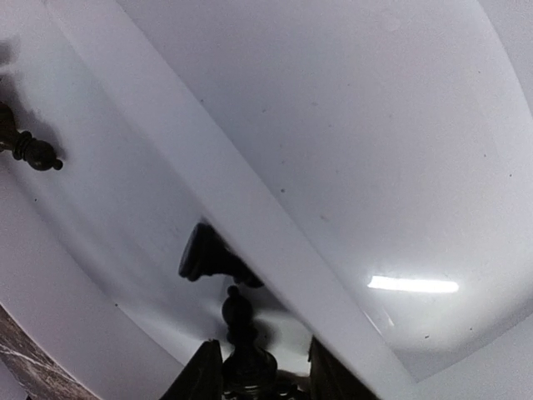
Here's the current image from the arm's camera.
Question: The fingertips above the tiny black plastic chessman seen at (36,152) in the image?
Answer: No.

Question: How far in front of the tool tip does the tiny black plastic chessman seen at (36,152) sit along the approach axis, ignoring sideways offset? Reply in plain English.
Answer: Looking down the gripper's axis, the fingertips are behind the tiny black plastic chessman seen at (36,152) by 0.009 metres.

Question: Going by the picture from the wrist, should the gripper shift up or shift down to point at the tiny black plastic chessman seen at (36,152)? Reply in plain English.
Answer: In the wrist camera image, pointing straight at the tiny black plastic chessman seen at (36,152) requires the gripper to move up.

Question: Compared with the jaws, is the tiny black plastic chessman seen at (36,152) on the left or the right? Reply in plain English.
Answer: In the photo, the tiny black plastic chessman seen at (36,152) is found to the left of the gripper.

